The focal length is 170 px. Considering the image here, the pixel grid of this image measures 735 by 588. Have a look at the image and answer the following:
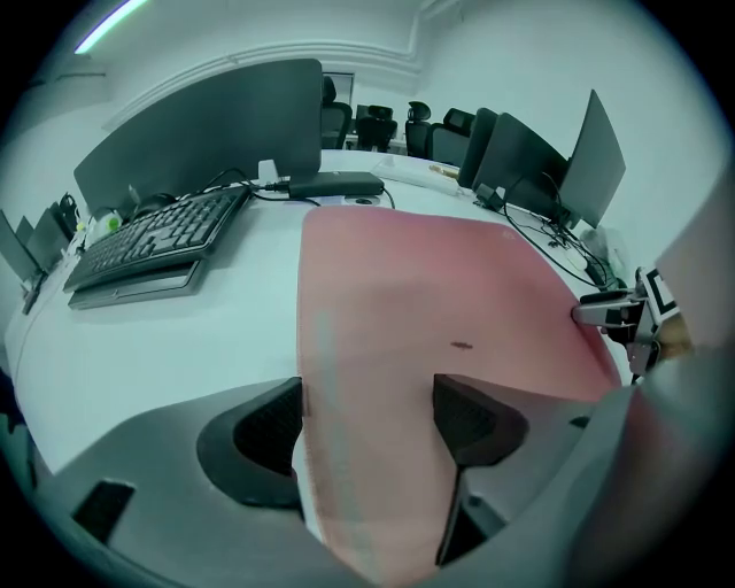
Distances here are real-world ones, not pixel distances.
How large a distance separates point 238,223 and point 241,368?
222 millimetres

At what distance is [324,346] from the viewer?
11.8cm

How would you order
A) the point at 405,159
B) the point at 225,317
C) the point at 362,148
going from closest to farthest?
the point at 225,317, the point at 405,159, the point at 362,148

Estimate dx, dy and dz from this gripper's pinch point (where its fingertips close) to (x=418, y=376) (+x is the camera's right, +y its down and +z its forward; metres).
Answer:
(0.026, 0.004, 0.002)

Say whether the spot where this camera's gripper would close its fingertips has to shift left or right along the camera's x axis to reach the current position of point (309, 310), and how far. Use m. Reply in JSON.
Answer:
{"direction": "left", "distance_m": 0.057}

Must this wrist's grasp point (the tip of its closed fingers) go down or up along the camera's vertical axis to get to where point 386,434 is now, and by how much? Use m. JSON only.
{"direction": "down", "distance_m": 0.032}

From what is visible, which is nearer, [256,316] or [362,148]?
[256,316]

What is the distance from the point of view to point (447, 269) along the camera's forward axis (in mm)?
187

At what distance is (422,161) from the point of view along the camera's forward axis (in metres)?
0.76

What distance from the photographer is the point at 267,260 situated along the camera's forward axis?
0.17 metres

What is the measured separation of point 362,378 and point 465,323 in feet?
0.34

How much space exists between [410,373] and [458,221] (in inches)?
11.00

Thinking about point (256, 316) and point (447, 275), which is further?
point (447, 275)

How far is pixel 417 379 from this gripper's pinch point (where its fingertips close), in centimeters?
2.5

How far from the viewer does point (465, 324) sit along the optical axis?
14.3 cm

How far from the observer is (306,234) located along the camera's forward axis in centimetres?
19.5

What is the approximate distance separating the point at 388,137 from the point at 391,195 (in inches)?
92.51

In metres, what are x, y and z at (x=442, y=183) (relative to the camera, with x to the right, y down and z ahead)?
(0.187, -0.285, 0.385)

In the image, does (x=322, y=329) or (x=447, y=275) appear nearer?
(x=322, y=329)

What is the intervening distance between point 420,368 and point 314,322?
86 millimetres

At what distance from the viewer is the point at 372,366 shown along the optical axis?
0.11 m

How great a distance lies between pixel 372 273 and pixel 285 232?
0.14 m

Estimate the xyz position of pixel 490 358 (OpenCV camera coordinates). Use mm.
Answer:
(102, 56, 124)

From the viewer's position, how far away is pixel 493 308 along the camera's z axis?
159 millimetres

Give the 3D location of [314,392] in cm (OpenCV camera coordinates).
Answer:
(-3.5, 6.3, 9.8)

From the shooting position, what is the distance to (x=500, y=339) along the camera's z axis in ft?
0.45

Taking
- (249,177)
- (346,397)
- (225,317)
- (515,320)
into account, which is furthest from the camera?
(249,177)
